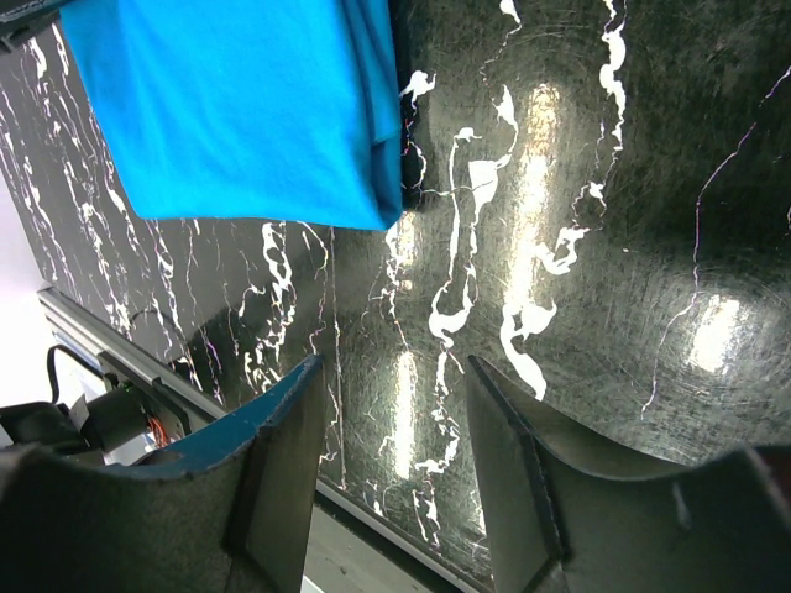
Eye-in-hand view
Input: In 3D, how far are the fingertips from the blue cloth at x=240, y=108 in m?
Output: 0.165 m.
